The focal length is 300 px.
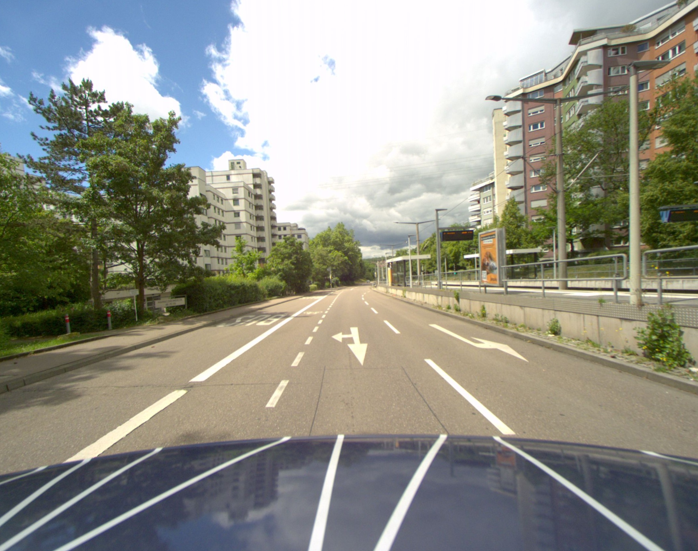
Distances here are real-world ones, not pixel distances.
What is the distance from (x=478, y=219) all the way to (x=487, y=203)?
16.0 ft

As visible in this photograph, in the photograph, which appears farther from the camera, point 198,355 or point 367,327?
point 367,327

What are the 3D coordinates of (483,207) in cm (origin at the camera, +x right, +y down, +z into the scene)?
(3436, -1733, 7937)

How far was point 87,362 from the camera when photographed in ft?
21.9

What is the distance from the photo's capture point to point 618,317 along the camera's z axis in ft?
18.0

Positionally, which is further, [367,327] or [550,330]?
[367,327]

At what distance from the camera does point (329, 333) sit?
999 cm

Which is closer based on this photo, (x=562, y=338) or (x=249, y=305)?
(x=562, y=338)

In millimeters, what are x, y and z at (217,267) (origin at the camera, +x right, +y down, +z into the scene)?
(-27888, -1526, 63173)

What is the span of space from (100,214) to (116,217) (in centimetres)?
279

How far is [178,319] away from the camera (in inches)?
559

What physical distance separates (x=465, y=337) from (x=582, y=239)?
47.3 meters

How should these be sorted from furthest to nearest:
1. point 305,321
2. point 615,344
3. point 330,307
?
1. point 330,307
2. point 305,321
3. point 615,344

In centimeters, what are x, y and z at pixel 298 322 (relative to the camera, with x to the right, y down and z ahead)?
(-225, 206, 1319)

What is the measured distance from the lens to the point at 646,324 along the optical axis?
4936 millimetres

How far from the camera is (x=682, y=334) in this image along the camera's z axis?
14.7 feet

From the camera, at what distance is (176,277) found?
522 inches

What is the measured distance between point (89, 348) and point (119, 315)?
18.6 ft

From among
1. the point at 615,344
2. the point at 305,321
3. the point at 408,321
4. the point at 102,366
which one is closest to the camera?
the point at 615,344

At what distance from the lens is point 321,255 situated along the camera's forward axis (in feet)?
200

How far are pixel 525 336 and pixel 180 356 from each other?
8661mm

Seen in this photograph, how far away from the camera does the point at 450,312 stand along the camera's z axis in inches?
546

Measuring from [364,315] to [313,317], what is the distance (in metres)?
2.52
